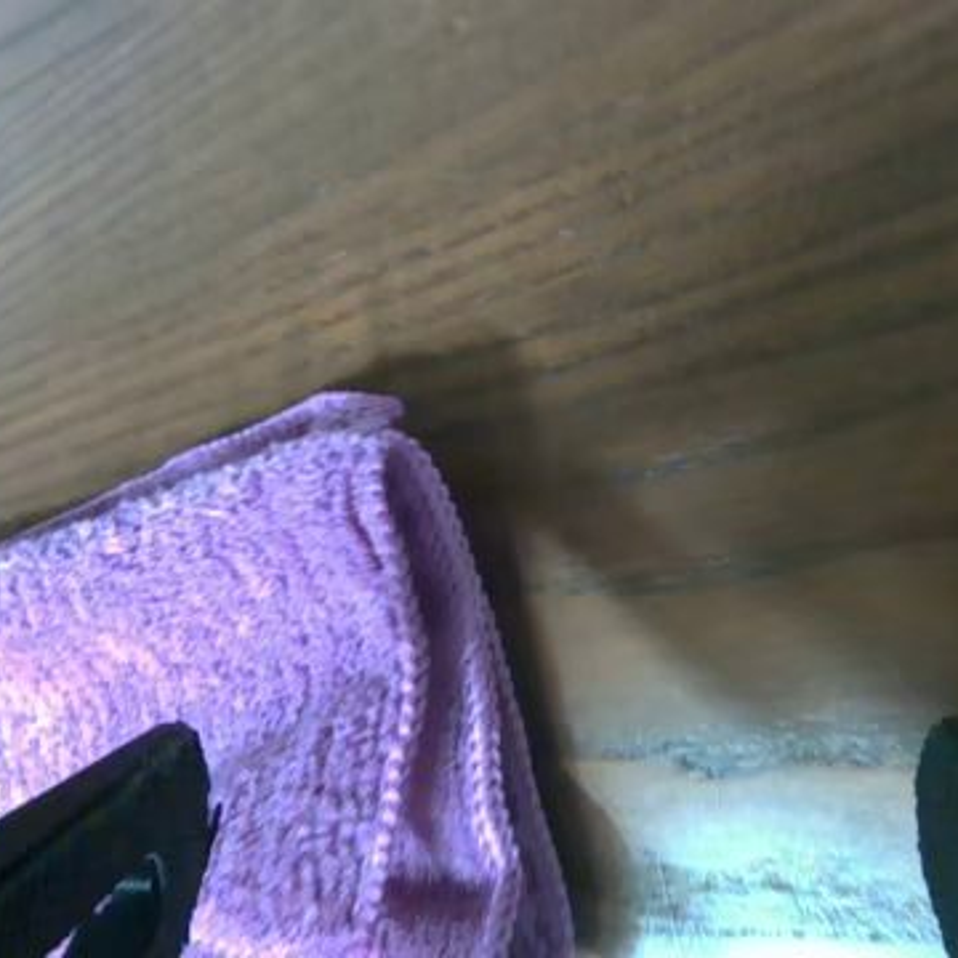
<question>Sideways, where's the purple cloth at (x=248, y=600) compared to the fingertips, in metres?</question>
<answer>left by 0.054m</answer>
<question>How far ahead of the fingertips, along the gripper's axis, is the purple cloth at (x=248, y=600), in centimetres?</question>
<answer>about 5.7cm</answer>
